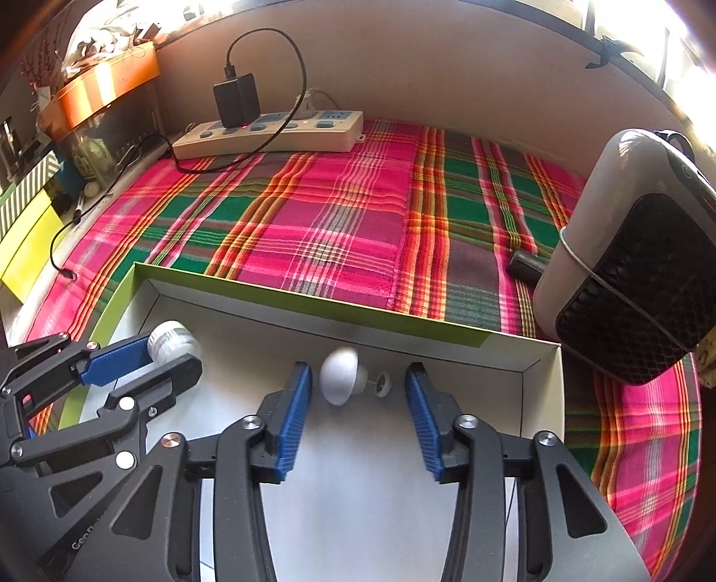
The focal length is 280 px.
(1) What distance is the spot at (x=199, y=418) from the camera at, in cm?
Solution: The depth is 11.6 centimeters.
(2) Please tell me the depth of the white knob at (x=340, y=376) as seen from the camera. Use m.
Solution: Around 0.103 meters.
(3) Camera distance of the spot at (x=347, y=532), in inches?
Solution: I'd say 3.5 inches.
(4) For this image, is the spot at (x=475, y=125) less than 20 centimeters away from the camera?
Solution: No
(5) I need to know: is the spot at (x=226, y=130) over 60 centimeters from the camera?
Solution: No
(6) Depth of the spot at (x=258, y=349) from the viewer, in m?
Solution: Roughly 0.137 meters from the viewpoint.
